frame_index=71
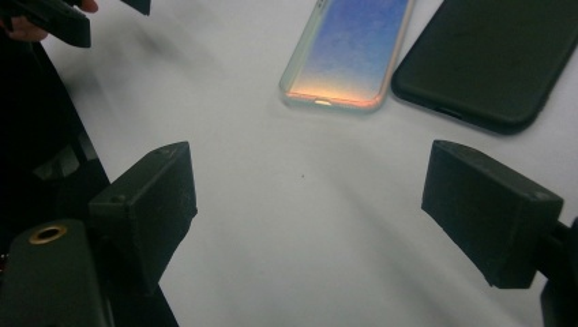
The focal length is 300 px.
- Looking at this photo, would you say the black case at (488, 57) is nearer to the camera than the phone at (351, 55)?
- Yes.
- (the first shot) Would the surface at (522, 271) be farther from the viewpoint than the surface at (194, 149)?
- No.
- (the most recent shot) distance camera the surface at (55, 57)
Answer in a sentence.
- The depth is 376 mm.
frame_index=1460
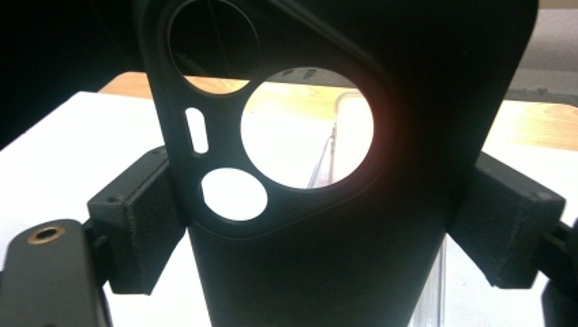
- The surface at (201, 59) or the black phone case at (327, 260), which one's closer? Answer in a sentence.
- The black phone case at (327, 260) is closest.
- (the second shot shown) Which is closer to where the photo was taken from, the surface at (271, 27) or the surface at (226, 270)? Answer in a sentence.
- I'd say the surface at (271, 27).
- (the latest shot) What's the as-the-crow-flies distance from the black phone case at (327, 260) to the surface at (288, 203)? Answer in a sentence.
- I'd say 23 mm.
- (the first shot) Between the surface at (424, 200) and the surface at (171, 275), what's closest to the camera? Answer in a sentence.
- The surface at (424, 200) is closer.
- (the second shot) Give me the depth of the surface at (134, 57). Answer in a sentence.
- The depth is 1409 mm.
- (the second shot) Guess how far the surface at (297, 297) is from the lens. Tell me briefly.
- 96 mm from the camera.
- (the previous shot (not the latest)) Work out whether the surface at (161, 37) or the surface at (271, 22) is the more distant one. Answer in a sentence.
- That would be the surface at (161, 37).
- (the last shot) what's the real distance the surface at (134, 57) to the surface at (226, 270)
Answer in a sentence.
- It comes to 1594 mm.
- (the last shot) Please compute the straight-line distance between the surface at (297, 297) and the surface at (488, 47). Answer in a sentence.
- It's about 86 mm.
